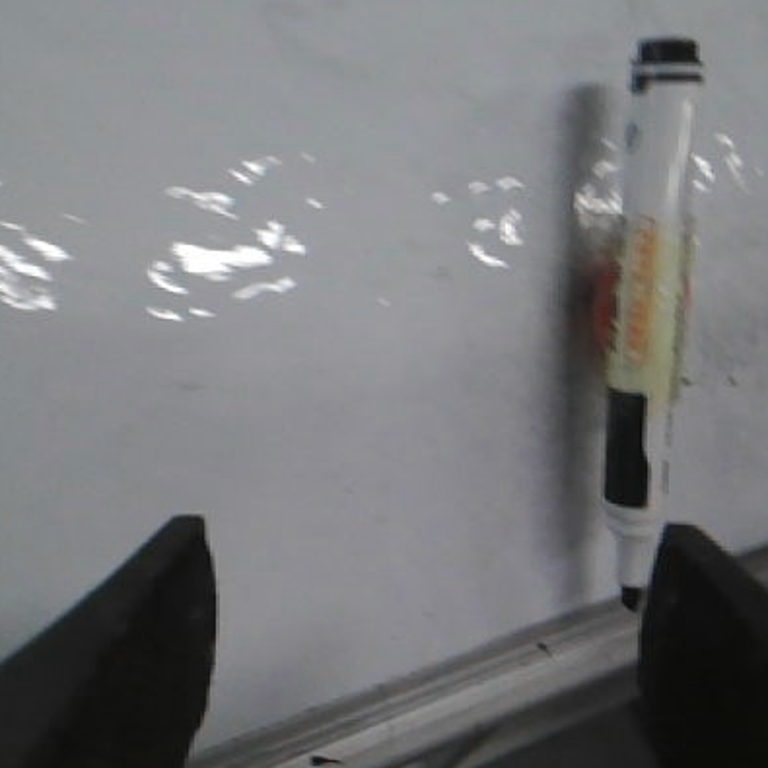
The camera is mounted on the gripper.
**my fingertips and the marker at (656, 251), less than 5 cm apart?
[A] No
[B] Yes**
[A] No

